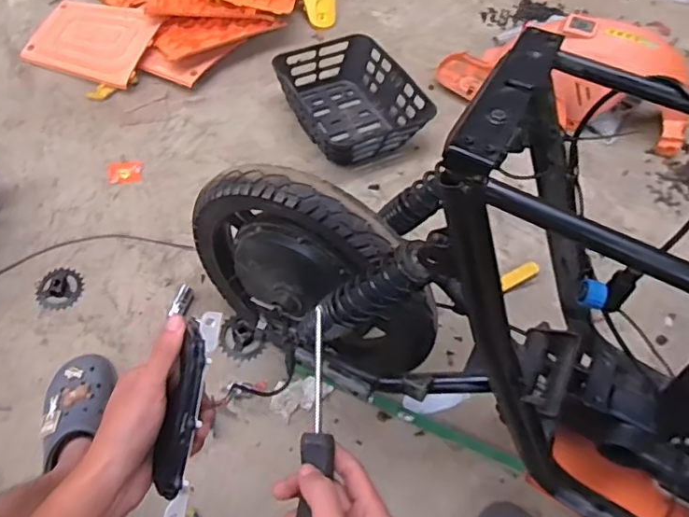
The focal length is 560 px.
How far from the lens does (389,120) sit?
132.9 cm

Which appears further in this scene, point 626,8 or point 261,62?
point 626,8

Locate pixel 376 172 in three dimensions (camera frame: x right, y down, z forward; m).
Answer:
(0.062, -0.196, 1.239)

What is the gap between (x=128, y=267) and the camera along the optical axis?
102.9 centimetres

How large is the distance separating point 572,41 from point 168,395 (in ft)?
3.99

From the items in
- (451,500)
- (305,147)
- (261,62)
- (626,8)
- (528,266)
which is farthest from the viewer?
(626,8)

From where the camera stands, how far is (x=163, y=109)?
125.9 cm

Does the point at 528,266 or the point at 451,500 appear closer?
the point at 451,500

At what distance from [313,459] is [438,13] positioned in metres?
1.49

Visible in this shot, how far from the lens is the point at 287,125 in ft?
4.20

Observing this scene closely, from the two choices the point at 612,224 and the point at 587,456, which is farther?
the point at 612,224

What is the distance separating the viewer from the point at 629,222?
1.27 meters

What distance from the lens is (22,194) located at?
1072mm

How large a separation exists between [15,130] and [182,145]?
397 mm

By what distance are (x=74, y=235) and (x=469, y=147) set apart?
88.6cm

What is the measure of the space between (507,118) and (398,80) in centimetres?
91.2

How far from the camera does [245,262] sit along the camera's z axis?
0.81 m

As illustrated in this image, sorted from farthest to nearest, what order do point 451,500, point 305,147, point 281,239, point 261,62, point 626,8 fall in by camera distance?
point 626,8 → point 261,62 → point 305,147 → point 451,500 → point 281,239

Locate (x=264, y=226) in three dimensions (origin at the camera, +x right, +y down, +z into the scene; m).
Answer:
(-0.115, -0.048, 0.767)

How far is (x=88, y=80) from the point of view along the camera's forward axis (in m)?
1.25

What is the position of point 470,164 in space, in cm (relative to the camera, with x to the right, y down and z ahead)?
(8.7, -7.1, 42.3)

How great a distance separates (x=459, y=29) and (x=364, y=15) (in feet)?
0.87

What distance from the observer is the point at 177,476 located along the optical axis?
41.3 cm
